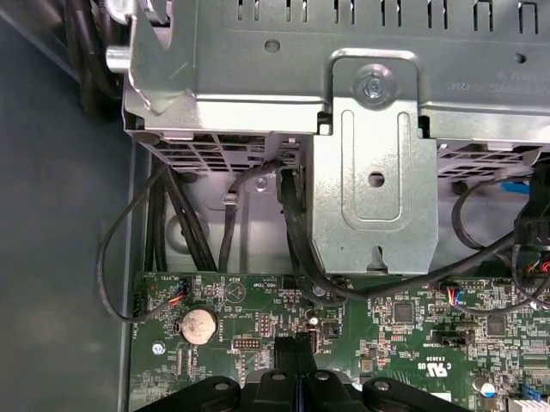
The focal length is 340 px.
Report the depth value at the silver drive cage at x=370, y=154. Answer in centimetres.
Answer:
Roughly 13.0 centimetres from the viewpoint.
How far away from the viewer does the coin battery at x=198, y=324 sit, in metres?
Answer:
Looks like 0.196 metres.
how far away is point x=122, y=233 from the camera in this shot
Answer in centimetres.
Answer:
19.0 centimetres, roughly.
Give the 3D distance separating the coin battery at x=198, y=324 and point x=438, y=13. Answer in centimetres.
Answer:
About 19.2 centimetres apart.
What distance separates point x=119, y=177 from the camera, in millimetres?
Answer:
184 millimetres from the camera.
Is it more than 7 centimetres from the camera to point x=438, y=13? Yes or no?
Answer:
yes
